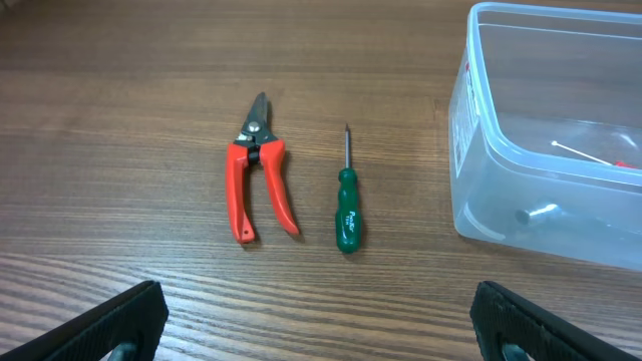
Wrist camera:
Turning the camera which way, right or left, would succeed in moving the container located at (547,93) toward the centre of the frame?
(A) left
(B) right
B
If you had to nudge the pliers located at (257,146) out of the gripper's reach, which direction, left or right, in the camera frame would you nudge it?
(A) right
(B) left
B
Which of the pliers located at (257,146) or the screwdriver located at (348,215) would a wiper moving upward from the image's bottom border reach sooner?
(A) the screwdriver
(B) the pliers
A
